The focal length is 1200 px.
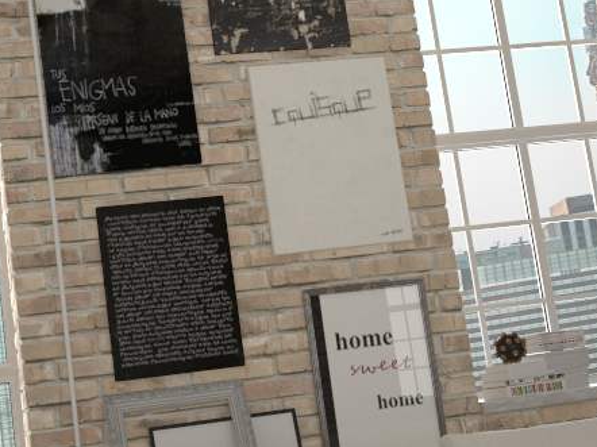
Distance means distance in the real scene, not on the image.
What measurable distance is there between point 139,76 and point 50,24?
0.41 meters

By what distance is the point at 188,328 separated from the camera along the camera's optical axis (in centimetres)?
465

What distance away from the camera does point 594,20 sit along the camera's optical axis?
6.16 m

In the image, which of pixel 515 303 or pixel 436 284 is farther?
pixel 515 303

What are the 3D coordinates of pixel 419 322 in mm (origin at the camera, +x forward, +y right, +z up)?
(4905, 486, -398)

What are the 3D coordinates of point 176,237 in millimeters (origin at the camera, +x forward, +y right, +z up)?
(4705, -481, -53)

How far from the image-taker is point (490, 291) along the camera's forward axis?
576 cm

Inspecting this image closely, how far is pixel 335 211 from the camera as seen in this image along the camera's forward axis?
4881 mm

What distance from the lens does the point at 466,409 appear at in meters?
4.90

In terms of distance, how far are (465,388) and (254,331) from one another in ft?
2.93

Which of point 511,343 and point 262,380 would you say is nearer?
point 262,380

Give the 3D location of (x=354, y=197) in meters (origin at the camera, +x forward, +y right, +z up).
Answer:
(4.91, 0.23, 0.10)

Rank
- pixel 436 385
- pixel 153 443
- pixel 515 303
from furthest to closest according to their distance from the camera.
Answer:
pixel 515 303, pixel 436 385, pixel 153 443

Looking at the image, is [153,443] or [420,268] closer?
[153,443]

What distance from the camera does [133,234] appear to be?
4666 millimetres

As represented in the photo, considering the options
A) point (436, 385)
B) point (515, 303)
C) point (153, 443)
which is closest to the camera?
point (153, 443)

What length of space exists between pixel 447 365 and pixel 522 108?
1.63 meters

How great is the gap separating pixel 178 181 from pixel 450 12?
6.32 ft

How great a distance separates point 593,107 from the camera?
19.9 ft

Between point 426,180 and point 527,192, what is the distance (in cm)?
103

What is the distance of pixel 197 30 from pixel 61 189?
2.87 ft

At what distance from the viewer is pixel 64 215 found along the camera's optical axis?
4.64 m

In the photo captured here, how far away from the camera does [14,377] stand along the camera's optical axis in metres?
5.12
